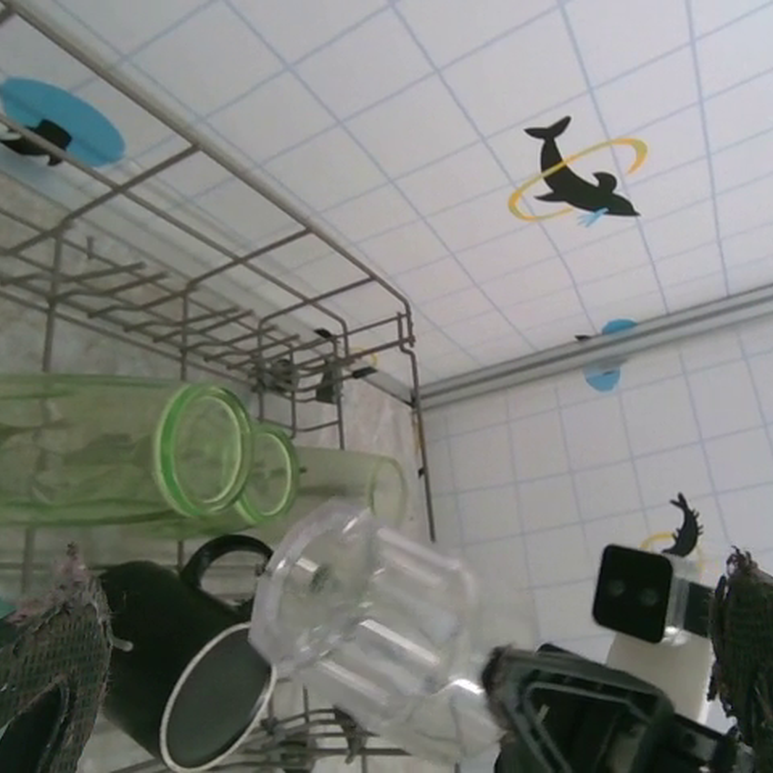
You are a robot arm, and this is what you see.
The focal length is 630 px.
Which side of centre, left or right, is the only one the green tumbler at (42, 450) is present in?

Left.

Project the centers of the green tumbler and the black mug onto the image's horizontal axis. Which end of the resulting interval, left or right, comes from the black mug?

Right.

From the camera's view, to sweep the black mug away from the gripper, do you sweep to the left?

Yes.

